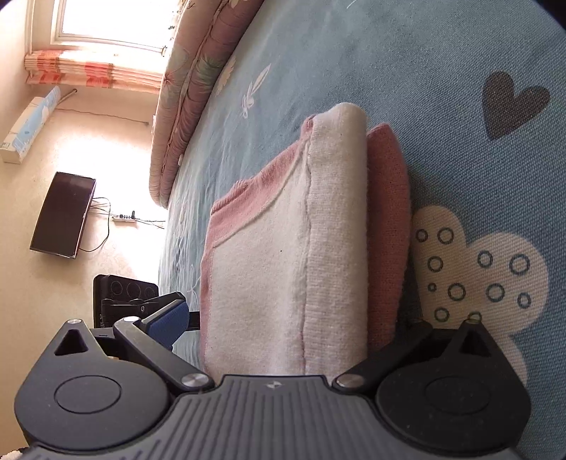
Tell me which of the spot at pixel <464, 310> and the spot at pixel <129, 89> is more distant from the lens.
the spot at pixel <129, 89>
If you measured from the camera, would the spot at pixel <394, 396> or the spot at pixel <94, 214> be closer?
the spot at pixel <394, 396>
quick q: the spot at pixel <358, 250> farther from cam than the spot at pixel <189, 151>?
no
